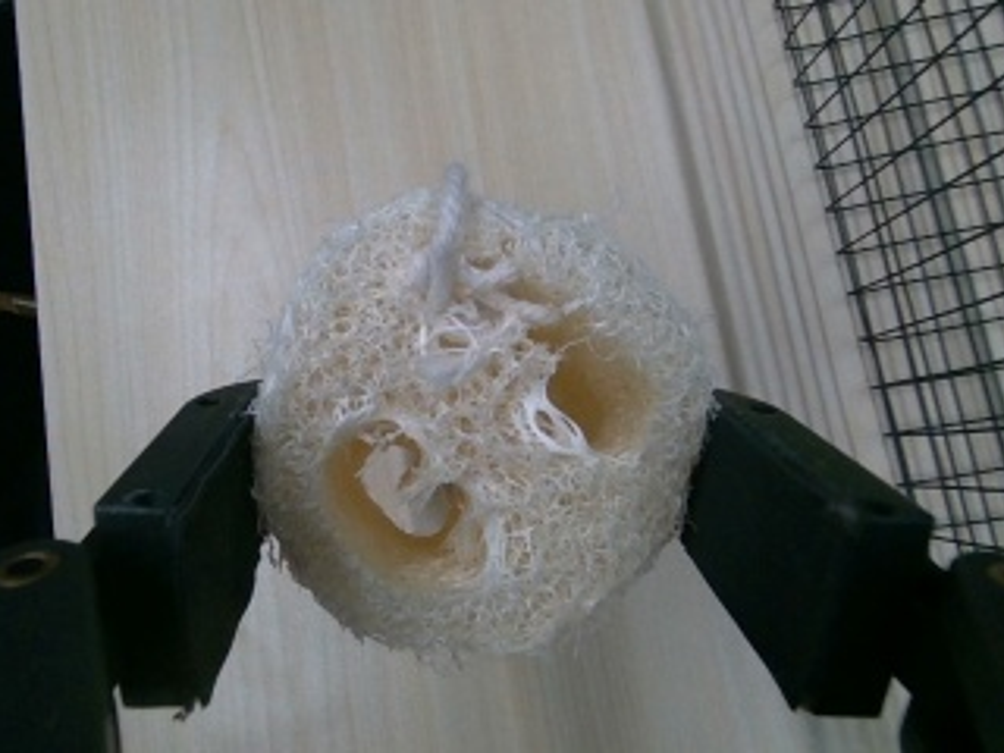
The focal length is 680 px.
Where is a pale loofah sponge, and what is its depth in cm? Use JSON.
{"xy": [484, 400], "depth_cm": 7.3}
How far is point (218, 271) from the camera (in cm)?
21.5
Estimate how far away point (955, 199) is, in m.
0.195
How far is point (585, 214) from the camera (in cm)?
20.6
